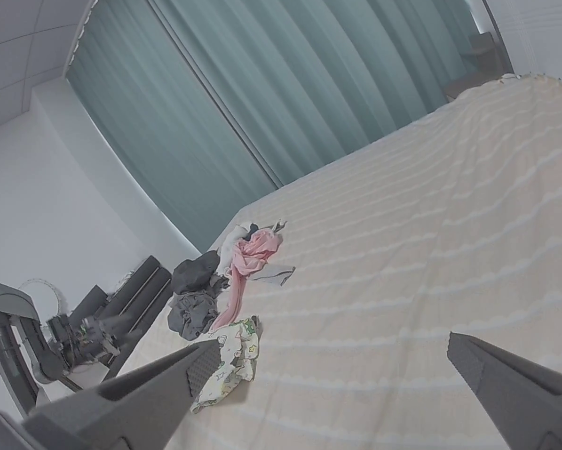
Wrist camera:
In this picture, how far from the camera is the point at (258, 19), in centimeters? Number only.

127.2

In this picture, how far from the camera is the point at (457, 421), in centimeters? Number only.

19.1

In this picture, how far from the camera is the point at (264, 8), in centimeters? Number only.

121.8

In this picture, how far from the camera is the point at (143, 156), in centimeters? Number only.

237.7

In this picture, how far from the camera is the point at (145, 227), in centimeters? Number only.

268.8

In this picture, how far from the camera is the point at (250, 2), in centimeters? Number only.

121.6

